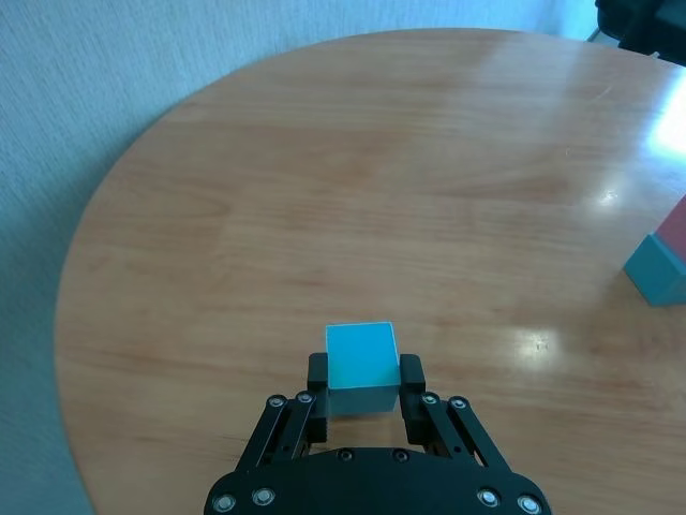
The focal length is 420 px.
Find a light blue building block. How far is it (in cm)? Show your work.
Pixel: (362, 354)
Edge pixels: (360, 323), (365, 414)
Apparent size = √((365 - 360)² + (414 - 323)²) = 91 px
Real size ≈ 4.0 cm
Depth = focal length × real size / apparent size = 420 × 4.0 / 91 = 18.5 cm
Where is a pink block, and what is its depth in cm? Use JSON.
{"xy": [672, 230], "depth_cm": 22.0}
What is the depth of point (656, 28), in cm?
129.8
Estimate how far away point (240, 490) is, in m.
0.099
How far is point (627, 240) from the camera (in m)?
0.269
